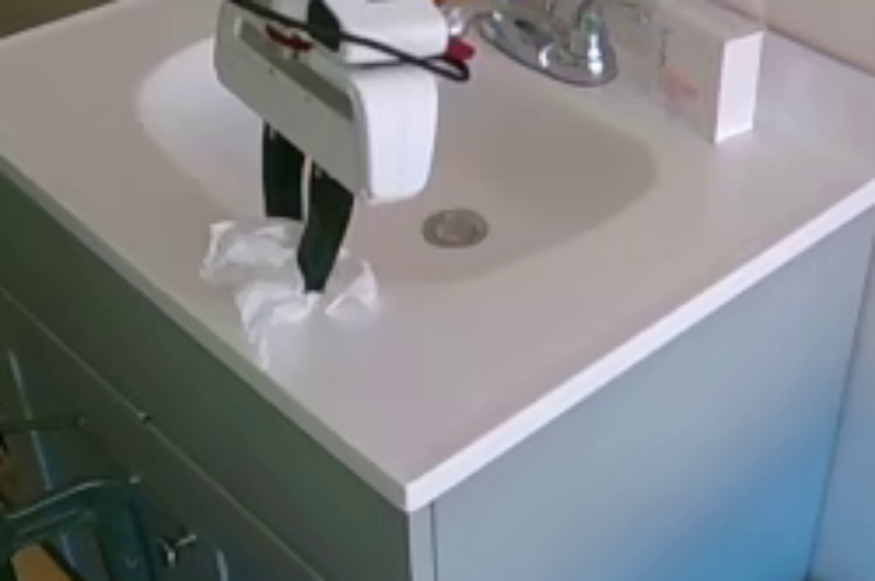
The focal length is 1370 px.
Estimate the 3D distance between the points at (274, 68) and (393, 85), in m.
0.115
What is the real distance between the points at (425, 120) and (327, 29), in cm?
7.2
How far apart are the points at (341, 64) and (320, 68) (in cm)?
4.5
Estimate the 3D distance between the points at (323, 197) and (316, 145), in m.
0.035
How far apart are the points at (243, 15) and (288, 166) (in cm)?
9.6
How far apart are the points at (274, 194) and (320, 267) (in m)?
0.057
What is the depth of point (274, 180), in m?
0.852
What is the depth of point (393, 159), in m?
0.748
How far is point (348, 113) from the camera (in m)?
0.757
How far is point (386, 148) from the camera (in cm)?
74.3
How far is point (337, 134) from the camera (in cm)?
76.9
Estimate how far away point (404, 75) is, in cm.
74.3
